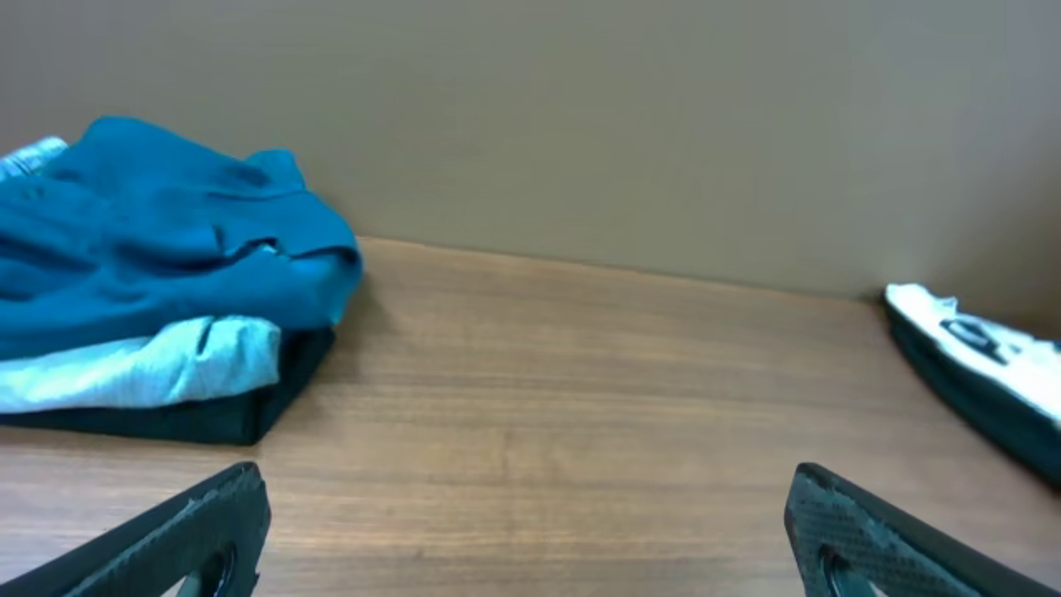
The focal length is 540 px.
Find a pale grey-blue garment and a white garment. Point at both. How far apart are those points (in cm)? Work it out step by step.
Pale grey-blue garment: pixel (208, 359), depth ≈ 31.1 cm
White garment: pixel (1030, 373), depth ≈ 61.3 cm
Offset across the image ≈ 76.5 cm
Depth offset = 61.3 - 31.1 = 30.2 cm
Straight-line distance = √(offset across the image² + depth offset²) = √(76.5² + 30.2²) = 82.2 cm
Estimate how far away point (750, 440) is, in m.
0.455
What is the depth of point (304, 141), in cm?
53.9
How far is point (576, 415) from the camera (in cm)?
43.5
